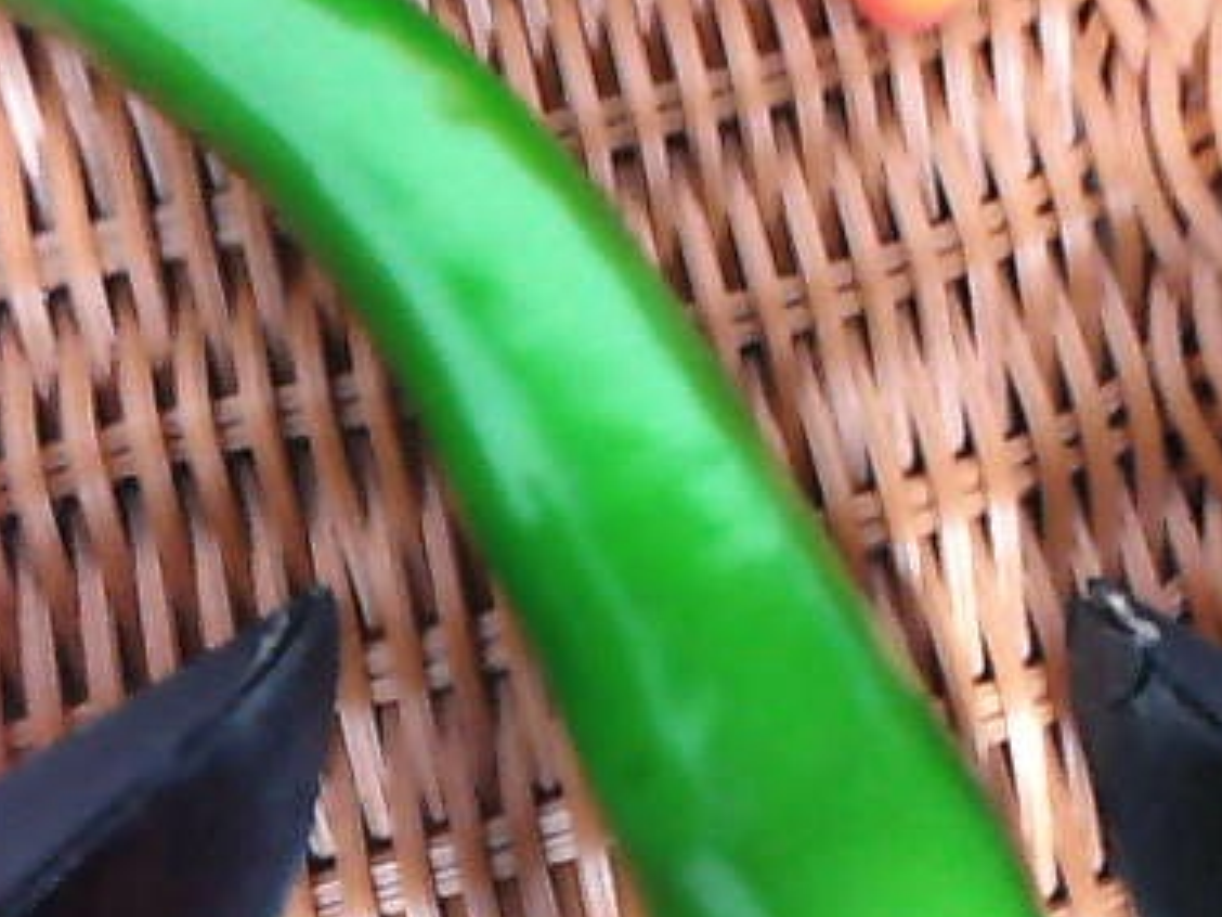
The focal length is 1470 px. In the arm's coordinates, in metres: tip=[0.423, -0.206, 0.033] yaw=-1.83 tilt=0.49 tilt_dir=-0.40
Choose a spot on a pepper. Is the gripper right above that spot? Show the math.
Pepper: at (589, 499)
Where the gripper would land: (705, 635)
Offset right in the picture ≈ -0.010 m
Offset up in the picture ≈ 0.012 m
Picture right, in the arm's axes = (cos(yaw), sin(yaw)) = (cos(-1.83), sin(-1.83)) = (-0.256, -0.967)
Picture up, in the arm's axes = (-sin(yaw), cos(yaw)) = (0.967, -0.256)
Move = offset right * picture right + offset up * picture up = -0.010 * (-0.256, -0.967) + 0.012 * (0.967, -0.256) = (0.014, 0.007) m
New position = tip + move = (0.423, -0.206) + (0.014, 0.007) = (0.437, -0.199) m
Length of the move = sqrt(0.014^2 + 0.007^2) = 0.016 m
Lined up (within 0.02 m)? 0.016 < 0.02, so yes
